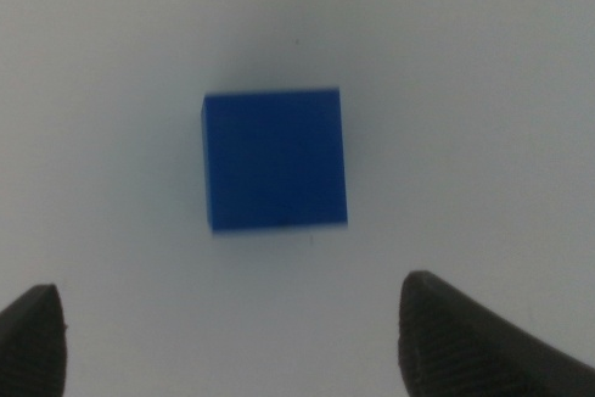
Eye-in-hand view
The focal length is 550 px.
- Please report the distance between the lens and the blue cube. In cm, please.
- 20.1 centimeters
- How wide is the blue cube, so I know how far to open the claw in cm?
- 5.2 centimeters
